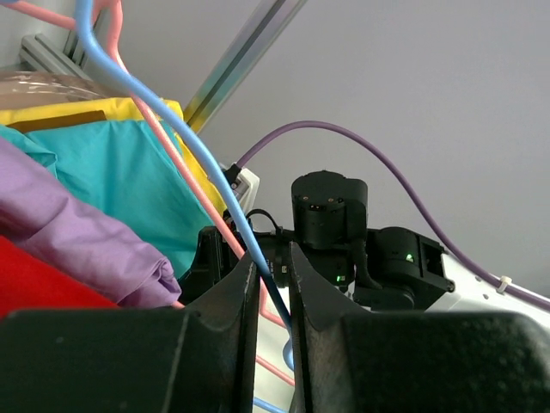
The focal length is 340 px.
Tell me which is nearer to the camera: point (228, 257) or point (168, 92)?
point (228, 257)

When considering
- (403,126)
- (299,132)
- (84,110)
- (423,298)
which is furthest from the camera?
(299,132)

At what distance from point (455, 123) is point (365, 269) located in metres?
0.358

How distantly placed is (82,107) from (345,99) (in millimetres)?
394

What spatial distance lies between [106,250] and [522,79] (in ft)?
1.857

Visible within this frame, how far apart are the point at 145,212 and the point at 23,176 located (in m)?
0.261

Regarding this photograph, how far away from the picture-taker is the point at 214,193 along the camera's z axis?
1.696 feet

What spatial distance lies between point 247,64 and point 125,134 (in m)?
0.195

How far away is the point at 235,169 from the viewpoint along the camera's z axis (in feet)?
1.105

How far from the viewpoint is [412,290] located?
1.014 feet

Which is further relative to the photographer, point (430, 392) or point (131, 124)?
point (131, 124)

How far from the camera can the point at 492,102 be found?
499mm

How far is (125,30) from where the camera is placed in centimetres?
62.6

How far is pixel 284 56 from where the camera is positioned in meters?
0.554

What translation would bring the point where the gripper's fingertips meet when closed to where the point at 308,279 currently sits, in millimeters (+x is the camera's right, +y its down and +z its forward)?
(11, 4, -47)

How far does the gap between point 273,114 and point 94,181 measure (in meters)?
0.327

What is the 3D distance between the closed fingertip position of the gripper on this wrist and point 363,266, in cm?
17.7

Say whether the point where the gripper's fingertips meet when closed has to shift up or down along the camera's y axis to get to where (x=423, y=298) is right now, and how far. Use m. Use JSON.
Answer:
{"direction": "down", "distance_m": 0.065}

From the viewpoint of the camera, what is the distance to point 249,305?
0.082 metres

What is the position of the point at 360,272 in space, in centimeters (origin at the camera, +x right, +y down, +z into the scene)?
(7.5, 5.7, 30.4)

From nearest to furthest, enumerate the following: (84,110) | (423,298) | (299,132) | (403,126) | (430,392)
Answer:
1. (430,392)
2. (423,298)
3. (84,110)
4. (403,126)
5. (299,132)

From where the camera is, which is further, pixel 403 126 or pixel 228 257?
pixel 403 126

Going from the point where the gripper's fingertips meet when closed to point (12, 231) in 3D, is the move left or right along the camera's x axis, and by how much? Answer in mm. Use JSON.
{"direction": "left", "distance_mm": 145}

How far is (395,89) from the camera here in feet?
1.722

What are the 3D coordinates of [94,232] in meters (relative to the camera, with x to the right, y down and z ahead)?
(-0.109, 0.014, 0.198)

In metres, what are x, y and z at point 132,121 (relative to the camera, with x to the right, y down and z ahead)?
(-0.197, -0.119, 0.453)

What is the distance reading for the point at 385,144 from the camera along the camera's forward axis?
1.917 ft
